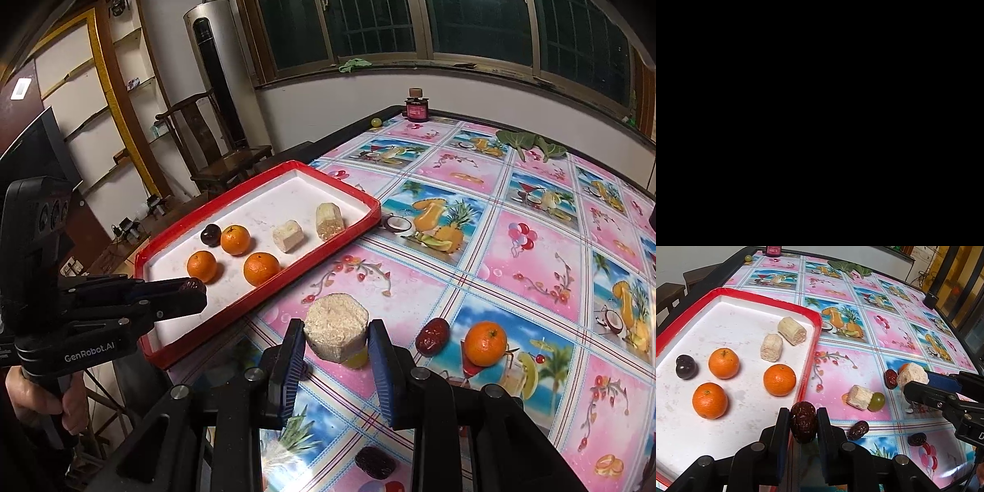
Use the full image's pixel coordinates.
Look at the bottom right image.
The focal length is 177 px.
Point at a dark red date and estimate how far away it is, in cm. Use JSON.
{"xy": [803, 422], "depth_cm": 11.2}
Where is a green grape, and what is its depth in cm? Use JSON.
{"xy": [876, 401], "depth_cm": 20.1}
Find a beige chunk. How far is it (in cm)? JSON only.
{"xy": [859, 397], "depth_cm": 20.1}
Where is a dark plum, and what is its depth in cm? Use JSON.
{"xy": [686, 367], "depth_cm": 17.2}
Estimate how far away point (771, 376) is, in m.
0.18
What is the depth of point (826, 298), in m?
0.38
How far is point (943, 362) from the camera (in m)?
0.33
